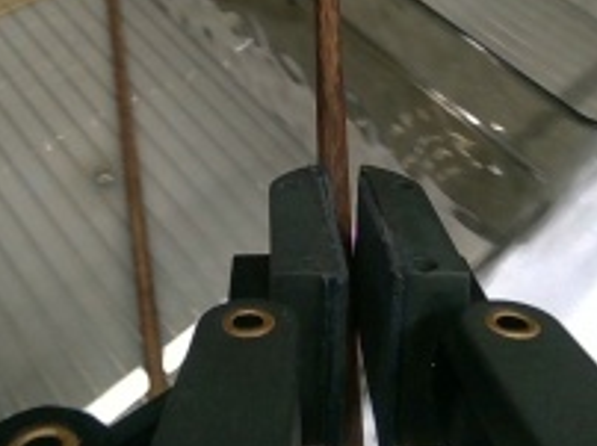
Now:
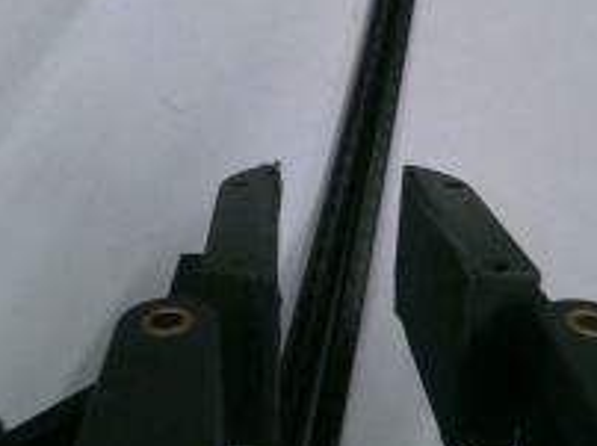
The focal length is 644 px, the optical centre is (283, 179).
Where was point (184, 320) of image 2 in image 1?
on the gripper
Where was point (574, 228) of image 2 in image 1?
out of view
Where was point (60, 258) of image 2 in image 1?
out of view
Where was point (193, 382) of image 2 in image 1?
on the gripper
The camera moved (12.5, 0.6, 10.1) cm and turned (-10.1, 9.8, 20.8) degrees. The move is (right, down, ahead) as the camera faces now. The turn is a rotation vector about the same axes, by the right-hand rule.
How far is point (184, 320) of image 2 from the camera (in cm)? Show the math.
Same point in image 1: it moves with the camera, so can't triangulate
Depth by eye ≈ 6.6 cm
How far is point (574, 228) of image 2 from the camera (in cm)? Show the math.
Same point in image 1: out of view, so can't triangulate
Depth by eye ≈ 14.4 cm
